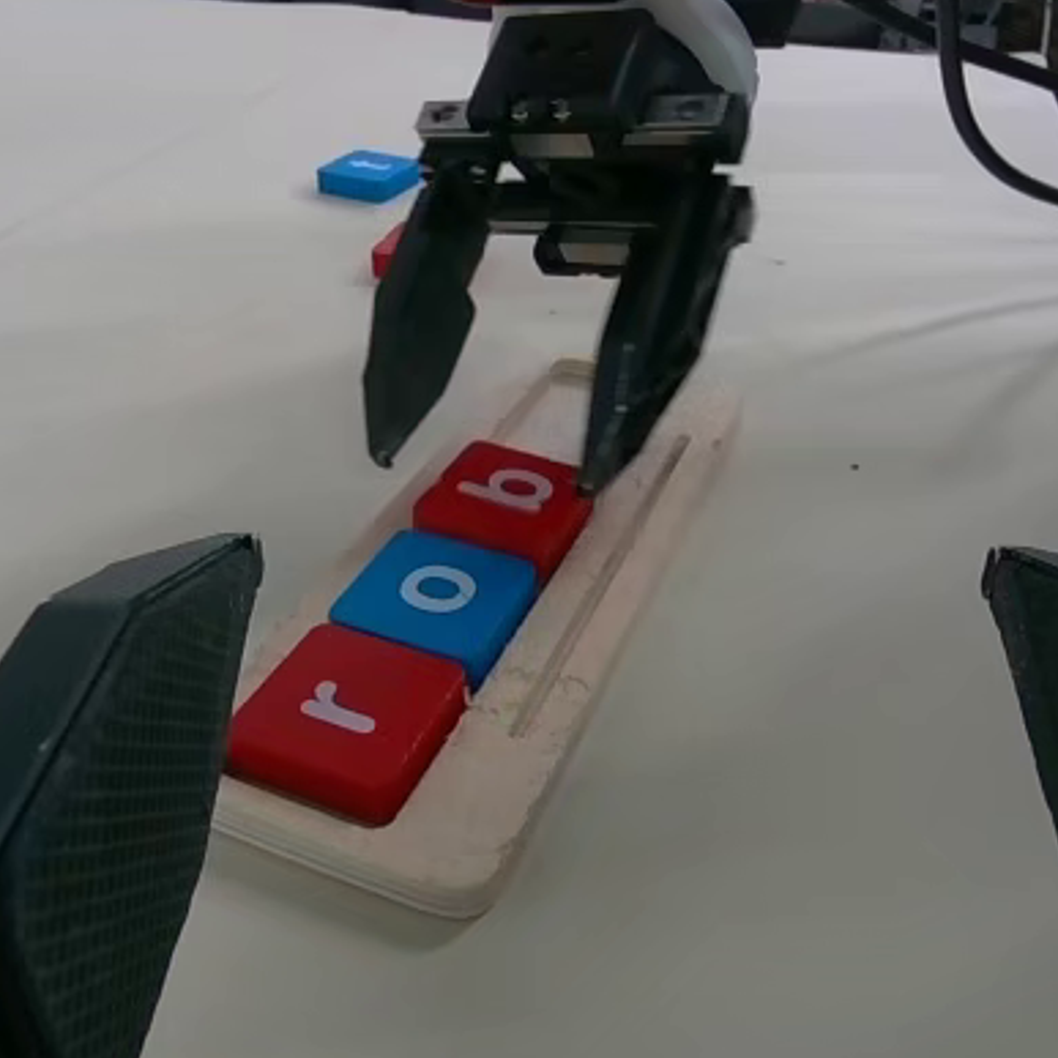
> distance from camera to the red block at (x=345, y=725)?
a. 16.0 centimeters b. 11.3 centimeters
a.
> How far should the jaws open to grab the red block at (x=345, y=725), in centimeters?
2.9 centimeters.
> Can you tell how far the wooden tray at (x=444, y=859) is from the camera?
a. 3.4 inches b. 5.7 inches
b.
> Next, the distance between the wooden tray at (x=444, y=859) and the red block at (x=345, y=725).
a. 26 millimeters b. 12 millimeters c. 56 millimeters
a.
